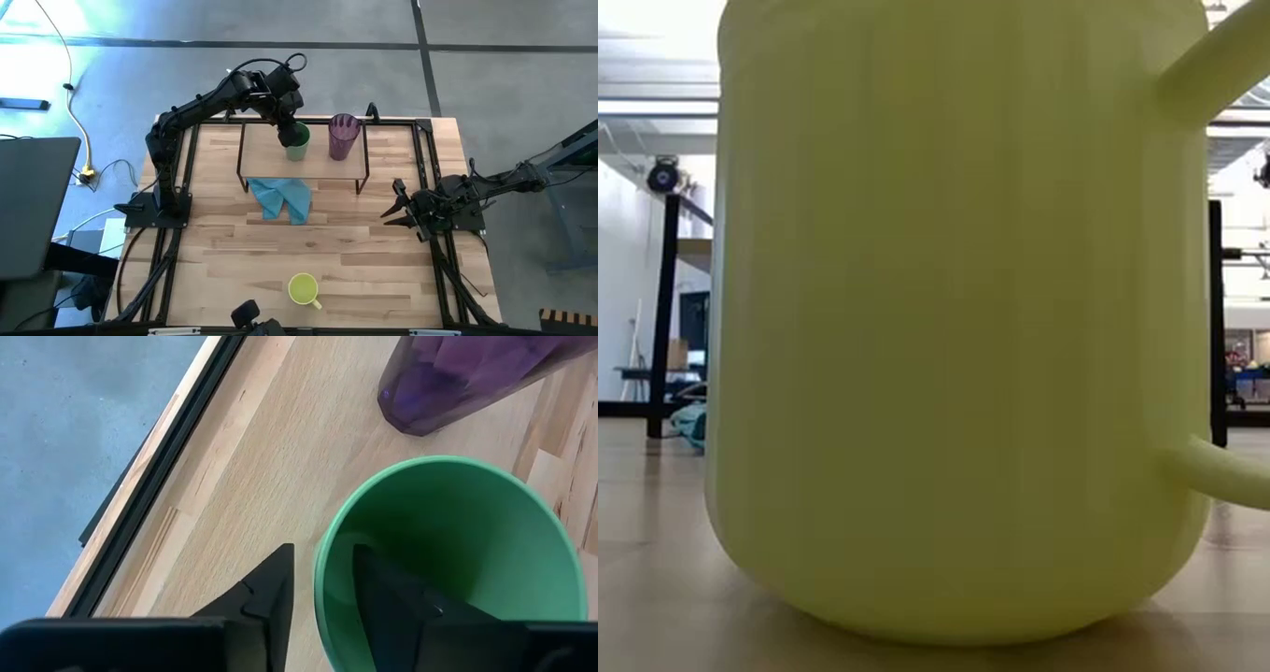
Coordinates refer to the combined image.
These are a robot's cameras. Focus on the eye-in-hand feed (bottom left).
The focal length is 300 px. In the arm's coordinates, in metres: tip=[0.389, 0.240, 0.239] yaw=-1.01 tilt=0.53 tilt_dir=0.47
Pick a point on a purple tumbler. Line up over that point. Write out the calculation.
Purple tumbler: at (467, 378)
Spot straight below the gripper: (308, 559)
Offset right in the picture ≈ 0.072 m
Offset up in the picture ≈ 0.086 m
Picture right, in the arm's axes = (cos(yaw), sin(yaw)) = (cos(-1.01), sin(-1.01)) = (0.532, -0.847)
Picture up, in the arm's axes = (-sin(yaw), cos(yaw)) = (0.847, 0.532)
Move = offset right × picture right + offset up × picture up = 0.072 × (0.532, -0.847) + 0.086 × (0.847, 0.532) = (0.111, -0.015) m
New position = tip + move = (0.389, 0.240) + (0.111, -0.015) = (0.500, 0.225) m
Distance to move = √(0.111² + (-0.015)²) = 0.112 m
Already lined up (within 0.02 m)? 0.112 ≥ 0.02, so no
